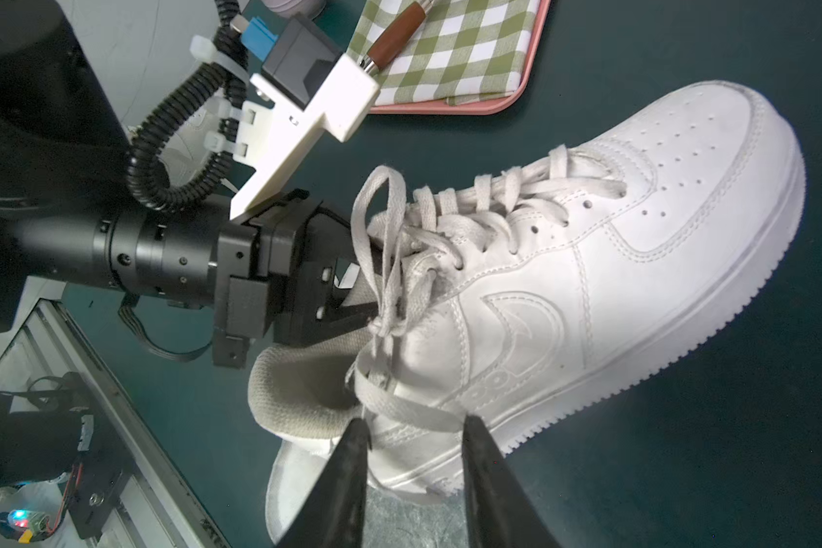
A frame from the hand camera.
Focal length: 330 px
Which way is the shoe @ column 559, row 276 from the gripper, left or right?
right
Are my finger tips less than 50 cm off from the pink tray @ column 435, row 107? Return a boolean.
true
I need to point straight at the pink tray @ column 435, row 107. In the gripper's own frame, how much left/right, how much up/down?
right by 3.0 cm, up by 6.3 cm
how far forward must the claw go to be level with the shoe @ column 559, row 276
6.4 cm
